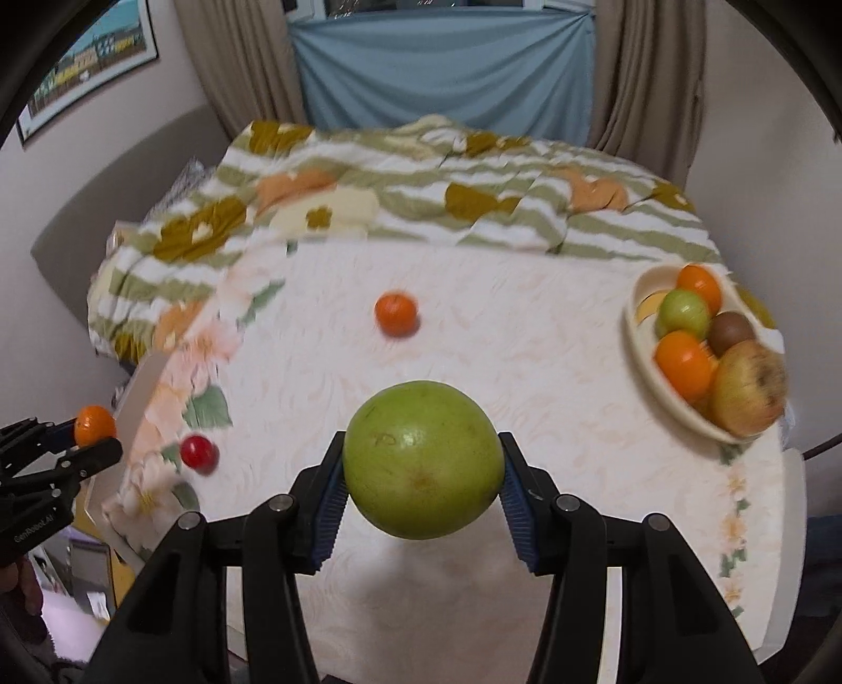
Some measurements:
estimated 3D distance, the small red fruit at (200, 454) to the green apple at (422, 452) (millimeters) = 223
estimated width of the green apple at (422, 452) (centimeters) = 4.8
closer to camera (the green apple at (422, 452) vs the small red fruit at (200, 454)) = green apple
